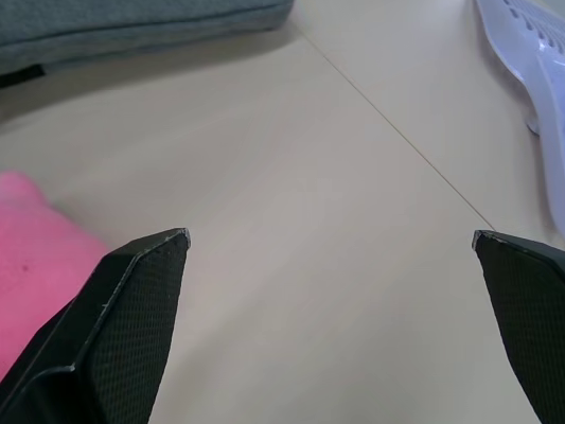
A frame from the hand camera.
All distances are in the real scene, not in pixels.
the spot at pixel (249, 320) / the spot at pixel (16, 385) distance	13.0 cm
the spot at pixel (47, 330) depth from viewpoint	6.2 cm
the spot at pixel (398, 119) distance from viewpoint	29.7 cm
